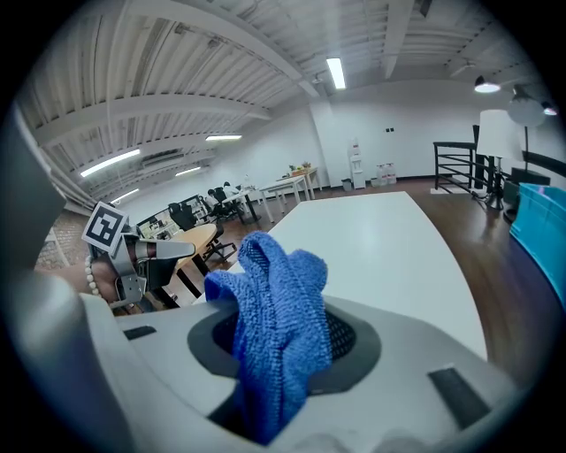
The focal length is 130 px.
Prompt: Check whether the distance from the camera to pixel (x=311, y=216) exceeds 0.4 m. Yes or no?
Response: yes

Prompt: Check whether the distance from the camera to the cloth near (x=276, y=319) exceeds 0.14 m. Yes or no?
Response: no

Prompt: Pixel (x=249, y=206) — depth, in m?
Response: 3.44 m

